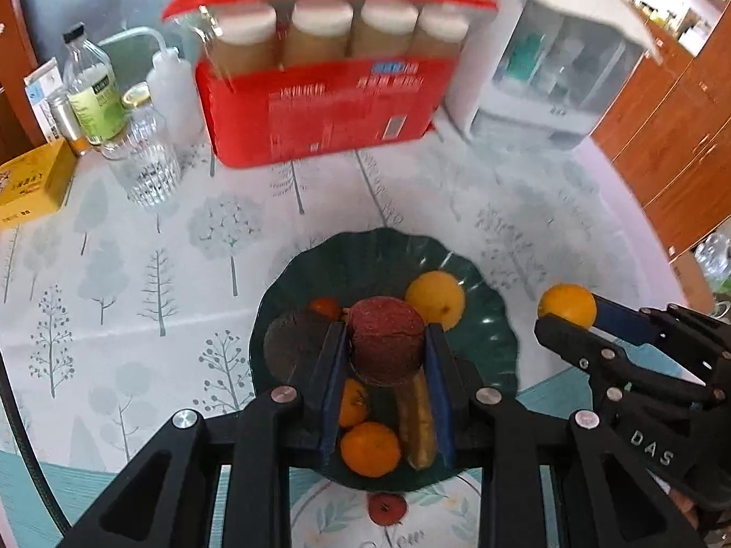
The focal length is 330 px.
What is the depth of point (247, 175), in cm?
36.4
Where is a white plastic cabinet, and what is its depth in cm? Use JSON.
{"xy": [549, 64], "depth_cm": 36.0}
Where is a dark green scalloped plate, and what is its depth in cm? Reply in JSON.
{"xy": [382, 256], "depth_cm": 32.3}
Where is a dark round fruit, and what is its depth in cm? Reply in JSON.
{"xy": [294, 343], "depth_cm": 22.3}
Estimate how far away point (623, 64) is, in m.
0.330
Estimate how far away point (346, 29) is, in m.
0.248
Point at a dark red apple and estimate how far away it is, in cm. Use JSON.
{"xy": [386, 346], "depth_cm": 10.8}
